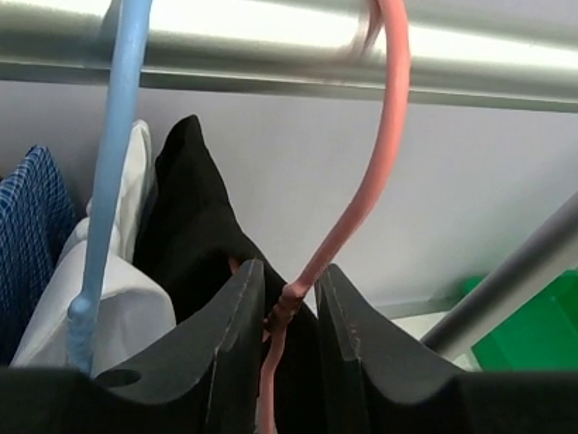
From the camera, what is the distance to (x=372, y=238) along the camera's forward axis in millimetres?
600

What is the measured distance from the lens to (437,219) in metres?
0.612

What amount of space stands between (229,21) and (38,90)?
0.946 ft

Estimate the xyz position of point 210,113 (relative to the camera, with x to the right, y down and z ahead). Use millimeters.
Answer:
(-54, -72, 383)

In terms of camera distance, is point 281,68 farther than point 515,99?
No

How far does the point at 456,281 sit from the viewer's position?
77.6cm

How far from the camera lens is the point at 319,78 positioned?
0.092m

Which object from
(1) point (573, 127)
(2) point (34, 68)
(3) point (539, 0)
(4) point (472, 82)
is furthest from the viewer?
(1) point (573, 127)

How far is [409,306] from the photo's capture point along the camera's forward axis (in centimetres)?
77.6

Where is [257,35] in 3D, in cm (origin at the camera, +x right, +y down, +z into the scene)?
(-0.5, -2.8, 8.3)

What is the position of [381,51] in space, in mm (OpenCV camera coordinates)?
(16, -29, 94)

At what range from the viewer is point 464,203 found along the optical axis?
0.604m

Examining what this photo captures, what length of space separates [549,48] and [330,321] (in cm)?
7.3

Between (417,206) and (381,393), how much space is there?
20.93 inches

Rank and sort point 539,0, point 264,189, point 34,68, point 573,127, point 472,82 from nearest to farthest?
1. point 34,68
2. point 472,82
3. point 539,0
4. point 264,189
5. point 573,127

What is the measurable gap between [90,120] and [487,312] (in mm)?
266

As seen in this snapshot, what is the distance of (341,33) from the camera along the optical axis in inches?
3.54

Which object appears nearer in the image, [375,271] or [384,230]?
[384,230]

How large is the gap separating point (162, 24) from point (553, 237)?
19.1 centimetres

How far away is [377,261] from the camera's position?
64.9cm

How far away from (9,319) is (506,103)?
0.727 feet

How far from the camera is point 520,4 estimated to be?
39.3 centimetres

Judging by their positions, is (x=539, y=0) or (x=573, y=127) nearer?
(x=539, y=0)
